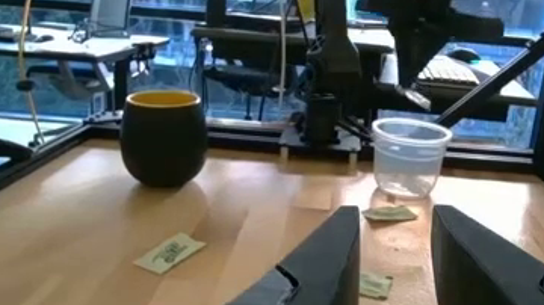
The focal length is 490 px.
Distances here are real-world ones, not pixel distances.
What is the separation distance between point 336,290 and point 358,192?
586 mm

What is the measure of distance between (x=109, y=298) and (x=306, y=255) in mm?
376

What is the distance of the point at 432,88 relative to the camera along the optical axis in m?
1.012

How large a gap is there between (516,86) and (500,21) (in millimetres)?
590

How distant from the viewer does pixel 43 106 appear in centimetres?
332.6

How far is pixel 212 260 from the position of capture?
18.65 inches

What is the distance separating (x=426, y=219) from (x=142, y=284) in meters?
0.326

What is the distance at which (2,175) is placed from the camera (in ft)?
2.034

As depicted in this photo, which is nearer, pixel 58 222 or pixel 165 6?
pixel 58 222

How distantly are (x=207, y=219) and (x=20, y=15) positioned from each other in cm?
341.5

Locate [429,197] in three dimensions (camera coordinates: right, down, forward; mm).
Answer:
(211, 60, 632)

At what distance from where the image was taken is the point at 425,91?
1.019 m

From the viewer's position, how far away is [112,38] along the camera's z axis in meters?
2.436

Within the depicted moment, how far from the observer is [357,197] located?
0.626 metres

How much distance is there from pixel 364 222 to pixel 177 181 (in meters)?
0.235

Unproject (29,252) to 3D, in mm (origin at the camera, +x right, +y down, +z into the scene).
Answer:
(-219, 92, 480)

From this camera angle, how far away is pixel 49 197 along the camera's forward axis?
0.596 metres

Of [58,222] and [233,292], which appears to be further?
[58,222]

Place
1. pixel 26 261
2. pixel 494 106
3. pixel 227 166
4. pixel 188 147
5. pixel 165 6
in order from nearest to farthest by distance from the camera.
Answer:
pixel 26 261, pixel 188 147, pixel 227 166, pixel 494 106, pixel 165 6

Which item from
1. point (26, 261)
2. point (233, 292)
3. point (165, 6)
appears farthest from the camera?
point (165, 6)

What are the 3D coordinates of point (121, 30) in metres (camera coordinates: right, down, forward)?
(-0.797, -0.657, 2.751)

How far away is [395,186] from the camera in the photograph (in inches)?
24.89
